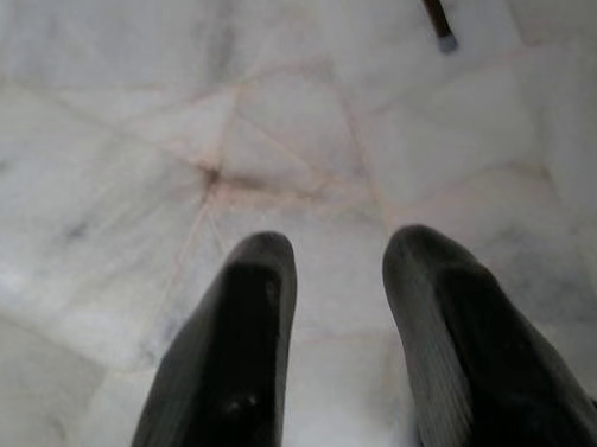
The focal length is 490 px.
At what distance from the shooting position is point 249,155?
72.2 cm

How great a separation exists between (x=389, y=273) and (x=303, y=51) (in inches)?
28.00

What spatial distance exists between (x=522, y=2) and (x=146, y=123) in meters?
0.674

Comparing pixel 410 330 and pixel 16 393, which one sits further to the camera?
pixel 16 393

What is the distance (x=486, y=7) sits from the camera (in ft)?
2.660

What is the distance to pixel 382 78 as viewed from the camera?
741mm

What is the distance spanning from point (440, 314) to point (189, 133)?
708 mm

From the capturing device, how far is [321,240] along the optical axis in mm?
700

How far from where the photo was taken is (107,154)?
2.407 ft

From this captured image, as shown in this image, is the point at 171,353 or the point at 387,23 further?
the point at 387,23

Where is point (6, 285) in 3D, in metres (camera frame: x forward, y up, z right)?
(0.708, -0.091, -0.428)

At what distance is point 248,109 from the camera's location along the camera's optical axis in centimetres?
73.4

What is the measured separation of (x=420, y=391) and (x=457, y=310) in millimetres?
26

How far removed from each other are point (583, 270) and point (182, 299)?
1.920 feet

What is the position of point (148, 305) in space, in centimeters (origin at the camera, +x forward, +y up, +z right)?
(69.7, -11.8, -21.6)

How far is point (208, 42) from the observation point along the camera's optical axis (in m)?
0.761

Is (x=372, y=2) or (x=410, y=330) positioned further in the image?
(x=372, y=2)

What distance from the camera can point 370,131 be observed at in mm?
724

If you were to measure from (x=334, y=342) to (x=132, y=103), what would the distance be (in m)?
0.476

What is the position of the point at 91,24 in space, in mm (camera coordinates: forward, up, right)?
(799, 334, -346)

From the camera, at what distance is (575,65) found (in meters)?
0.818
